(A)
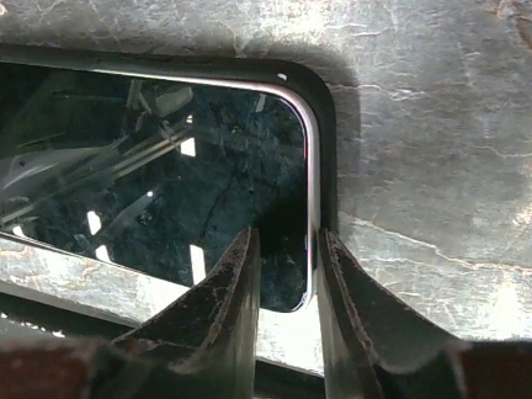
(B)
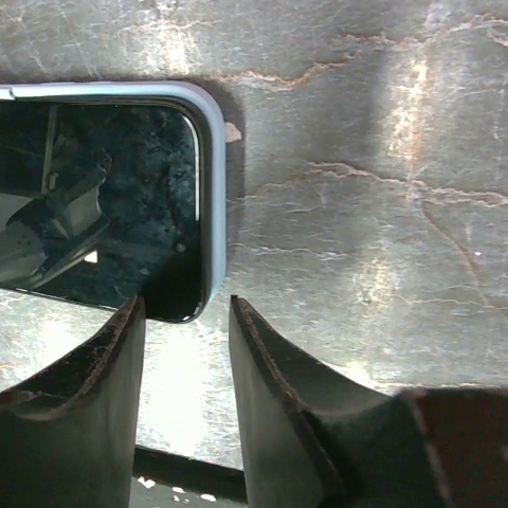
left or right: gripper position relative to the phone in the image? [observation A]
right
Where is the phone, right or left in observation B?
left
